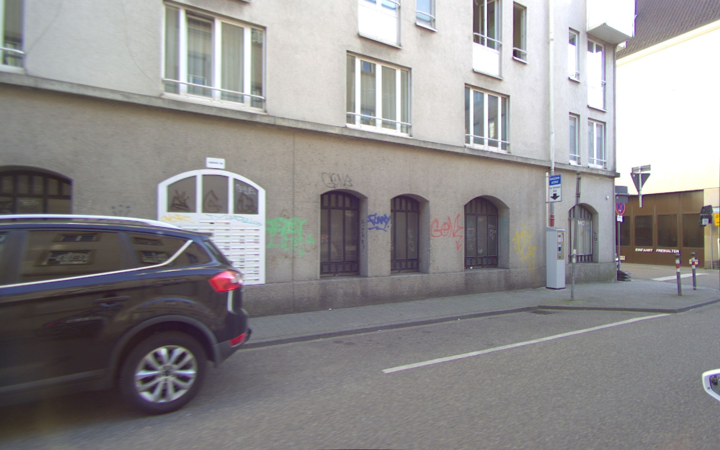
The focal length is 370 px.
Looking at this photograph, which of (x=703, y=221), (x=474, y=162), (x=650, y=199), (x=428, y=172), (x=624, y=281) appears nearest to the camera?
(x=428, y=172)

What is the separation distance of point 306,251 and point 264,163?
5.93 ft

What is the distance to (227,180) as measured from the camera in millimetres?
6558

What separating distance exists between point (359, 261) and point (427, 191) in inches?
91.9

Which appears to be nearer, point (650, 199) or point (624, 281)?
point (624, 281)

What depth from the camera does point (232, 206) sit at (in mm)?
6544

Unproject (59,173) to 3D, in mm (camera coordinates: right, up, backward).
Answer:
(-4423, 767, -5374)

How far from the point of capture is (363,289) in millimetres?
7867

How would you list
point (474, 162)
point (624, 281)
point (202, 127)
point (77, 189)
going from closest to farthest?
point (77, 189) < point (202, 127) < point (474, 162) < point (624, 281)

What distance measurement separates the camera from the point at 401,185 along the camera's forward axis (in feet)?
27.9

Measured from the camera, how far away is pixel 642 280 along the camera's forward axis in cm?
1275

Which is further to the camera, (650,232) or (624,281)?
(650,232)

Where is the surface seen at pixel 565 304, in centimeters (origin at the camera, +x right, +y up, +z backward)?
(461, -168, -838)

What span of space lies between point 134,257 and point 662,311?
9.48 meters

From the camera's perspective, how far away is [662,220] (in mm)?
21739

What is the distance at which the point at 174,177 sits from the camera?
6.14m

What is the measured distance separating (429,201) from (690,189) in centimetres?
2047

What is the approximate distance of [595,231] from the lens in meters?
12.5

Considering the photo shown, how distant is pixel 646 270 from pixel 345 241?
48.3 ft

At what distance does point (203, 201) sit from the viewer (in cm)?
635

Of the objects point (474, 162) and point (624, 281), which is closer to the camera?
point (474, 162)

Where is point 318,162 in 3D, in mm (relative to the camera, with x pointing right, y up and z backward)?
(-886, 1252, -7401)

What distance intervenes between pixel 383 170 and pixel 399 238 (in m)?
2.50
